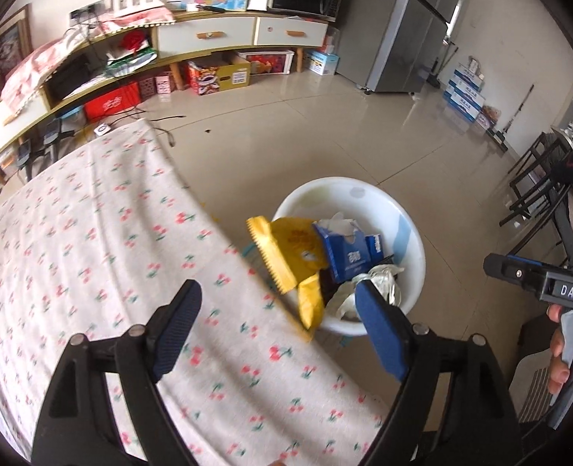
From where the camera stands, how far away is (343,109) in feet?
3.374

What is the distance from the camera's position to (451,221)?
0.765 meters

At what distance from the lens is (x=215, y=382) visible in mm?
140

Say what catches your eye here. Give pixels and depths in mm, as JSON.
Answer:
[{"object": "cloth-covered worktop", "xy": [100, 231], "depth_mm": 176}, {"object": "yellow snack wrapper", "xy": [287, 250], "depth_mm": 203}]

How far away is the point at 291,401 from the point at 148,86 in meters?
1.259

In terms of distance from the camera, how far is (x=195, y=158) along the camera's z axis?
2.216ft

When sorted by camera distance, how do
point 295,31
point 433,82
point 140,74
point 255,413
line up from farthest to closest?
point 433,82 > point 295,31 > point 140,74 > point 255,413

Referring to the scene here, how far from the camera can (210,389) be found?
5.35 inches

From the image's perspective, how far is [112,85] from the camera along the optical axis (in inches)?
25.38

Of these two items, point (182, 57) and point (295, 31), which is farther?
point (295, 31)

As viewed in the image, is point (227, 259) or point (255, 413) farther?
point (227, 259)

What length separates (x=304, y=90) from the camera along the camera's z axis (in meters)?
1.068

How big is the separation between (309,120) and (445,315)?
910mm

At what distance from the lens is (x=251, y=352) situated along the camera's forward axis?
0.162 m

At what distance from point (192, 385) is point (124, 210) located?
17.9cm

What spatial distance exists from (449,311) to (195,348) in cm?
73.5

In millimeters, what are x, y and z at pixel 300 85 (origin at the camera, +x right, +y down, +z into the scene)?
(85, -826, 1100)

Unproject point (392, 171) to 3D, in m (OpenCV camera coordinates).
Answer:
(0.430, -0.241, 0.831)
